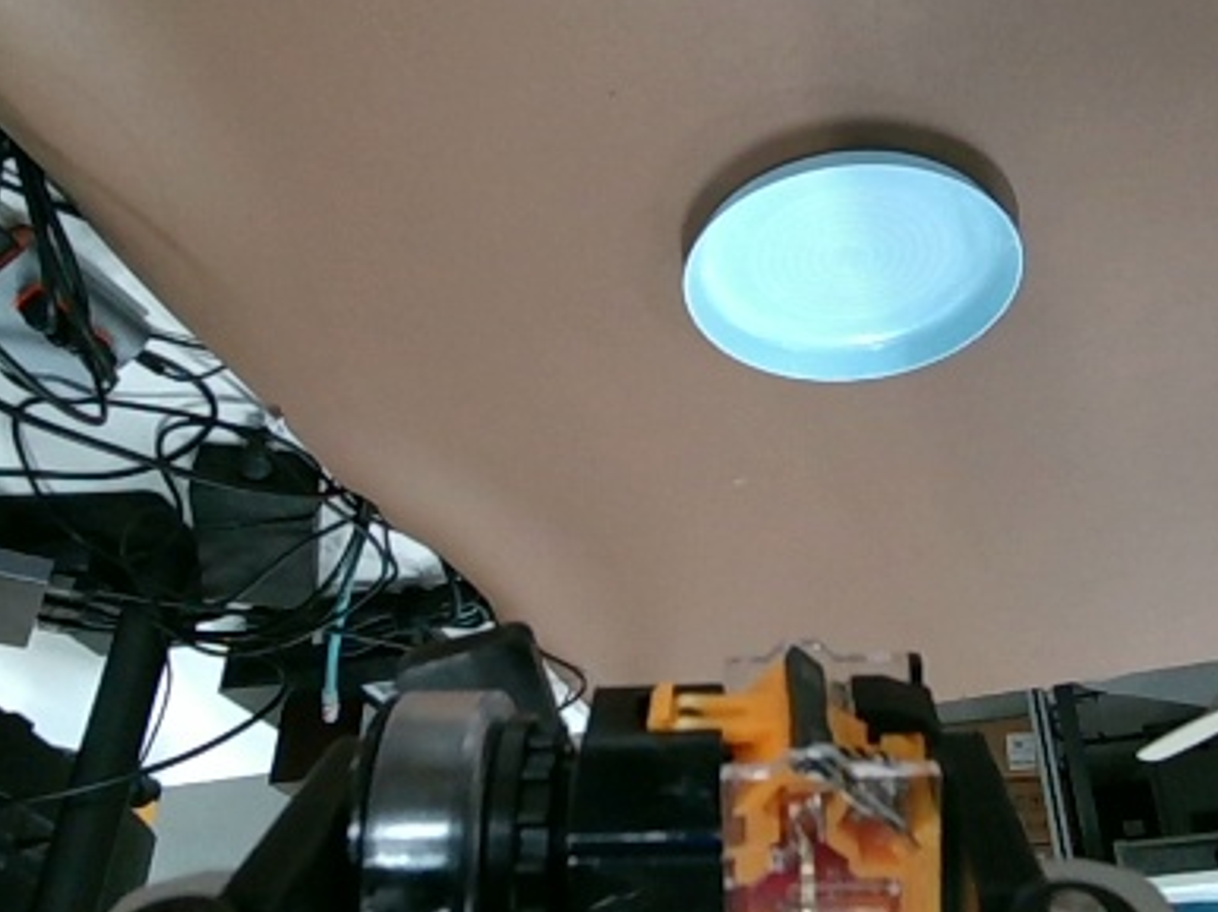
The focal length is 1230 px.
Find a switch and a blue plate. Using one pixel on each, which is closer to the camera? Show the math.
Switch: pixel (812, 897), depth ≈ 13.0 cm
Blue plate: pixel (853, 269), depth ≈ 69.4 cm
Comparison: 13.0 < 69.4
Closer to the camera: switch
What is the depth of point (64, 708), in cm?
107.8
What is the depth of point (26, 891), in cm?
86.5
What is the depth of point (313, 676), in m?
1.01
